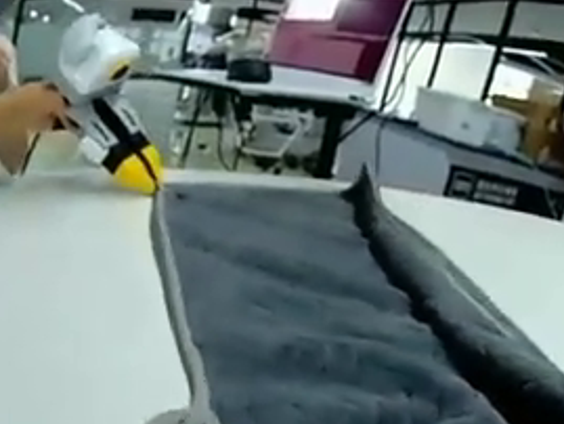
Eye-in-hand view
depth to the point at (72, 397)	7 inches
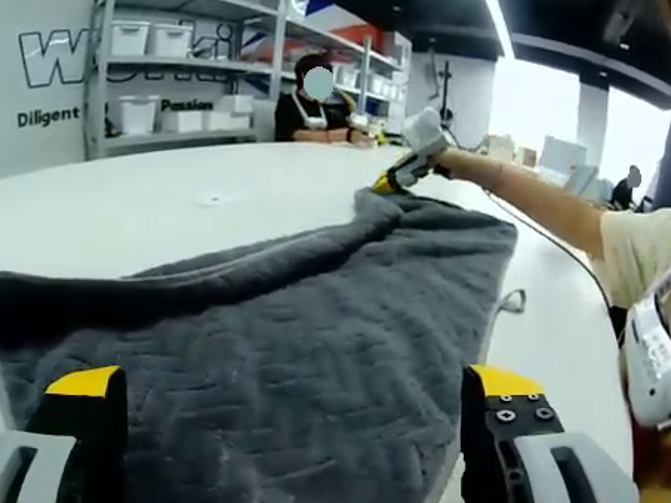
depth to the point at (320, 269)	11 inches
